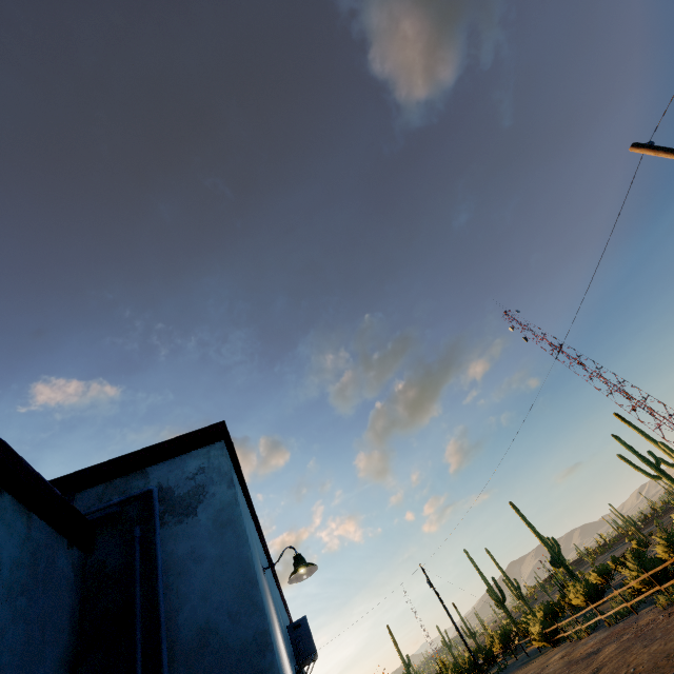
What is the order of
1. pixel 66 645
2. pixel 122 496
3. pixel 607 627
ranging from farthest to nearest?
1. pixel 607 627
2. pixel 122 496
3. pixel 66 645

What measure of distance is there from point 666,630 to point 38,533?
13.8m

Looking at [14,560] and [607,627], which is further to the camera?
[607,627]

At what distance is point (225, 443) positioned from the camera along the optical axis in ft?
15.6

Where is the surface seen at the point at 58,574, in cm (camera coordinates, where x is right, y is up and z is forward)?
(-254, -217, 308)

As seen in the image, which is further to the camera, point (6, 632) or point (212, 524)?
point (212, 524)

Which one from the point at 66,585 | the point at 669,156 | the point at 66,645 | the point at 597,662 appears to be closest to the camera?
the point at 66,645

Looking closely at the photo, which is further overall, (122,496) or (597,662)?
(597,662)

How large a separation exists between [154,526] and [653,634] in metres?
13.1

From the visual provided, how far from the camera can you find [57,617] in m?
2.90

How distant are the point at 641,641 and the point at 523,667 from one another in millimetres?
18210

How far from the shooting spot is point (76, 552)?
3449 millimetres

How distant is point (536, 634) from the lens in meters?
20.8

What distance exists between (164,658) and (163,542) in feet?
3.40

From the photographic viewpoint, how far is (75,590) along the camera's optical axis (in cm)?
325

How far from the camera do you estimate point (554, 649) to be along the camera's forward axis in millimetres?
20047

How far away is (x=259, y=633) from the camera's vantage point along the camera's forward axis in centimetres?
310

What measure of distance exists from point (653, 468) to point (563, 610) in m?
15.6

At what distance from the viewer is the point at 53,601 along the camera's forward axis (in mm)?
2904

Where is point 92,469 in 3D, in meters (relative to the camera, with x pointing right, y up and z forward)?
(-3.09, -1.67, 4.26)

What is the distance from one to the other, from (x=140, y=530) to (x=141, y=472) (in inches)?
30.5

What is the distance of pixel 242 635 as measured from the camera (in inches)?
121

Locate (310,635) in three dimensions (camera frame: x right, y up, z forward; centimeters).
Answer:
(-48, -530, 598)
